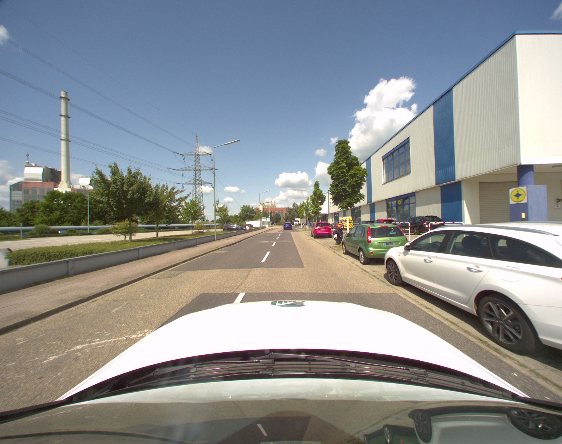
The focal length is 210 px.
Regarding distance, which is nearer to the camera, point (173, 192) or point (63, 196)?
point (173, 192)

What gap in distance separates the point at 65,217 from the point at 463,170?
103045 millimetres

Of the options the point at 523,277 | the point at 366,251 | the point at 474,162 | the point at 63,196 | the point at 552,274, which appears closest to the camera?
the point at 552,274

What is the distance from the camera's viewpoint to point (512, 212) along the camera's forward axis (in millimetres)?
11120

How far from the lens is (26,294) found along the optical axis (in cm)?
480

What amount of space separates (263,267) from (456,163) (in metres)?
15.5

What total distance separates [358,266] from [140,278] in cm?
711

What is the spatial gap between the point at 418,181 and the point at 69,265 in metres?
22.7

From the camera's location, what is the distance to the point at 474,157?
514 inches

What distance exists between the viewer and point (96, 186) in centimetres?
1104

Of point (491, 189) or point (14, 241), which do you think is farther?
point (14, 241)

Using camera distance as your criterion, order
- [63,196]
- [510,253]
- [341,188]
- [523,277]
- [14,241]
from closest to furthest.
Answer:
1. [523,277]
2. [510,253]
3. [341,188]
4. [14,241]
5. [63,196]

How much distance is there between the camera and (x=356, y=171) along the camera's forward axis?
11.6 meters

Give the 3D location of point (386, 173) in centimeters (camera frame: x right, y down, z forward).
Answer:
(1395, -647, 2894)

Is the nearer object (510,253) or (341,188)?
(510,253)

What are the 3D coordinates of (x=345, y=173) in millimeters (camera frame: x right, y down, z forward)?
(3736, -2869, 12920)

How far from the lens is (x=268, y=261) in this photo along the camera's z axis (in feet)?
28.1

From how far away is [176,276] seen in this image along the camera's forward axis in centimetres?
650

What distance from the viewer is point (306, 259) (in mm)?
9025

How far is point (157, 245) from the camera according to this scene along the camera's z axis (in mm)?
10753

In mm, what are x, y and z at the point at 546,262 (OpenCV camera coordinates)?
(2792, 441, 2245)

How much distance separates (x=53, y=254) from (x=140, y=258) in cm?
288

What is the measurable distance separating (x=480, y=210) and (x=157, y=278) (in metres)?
19.0
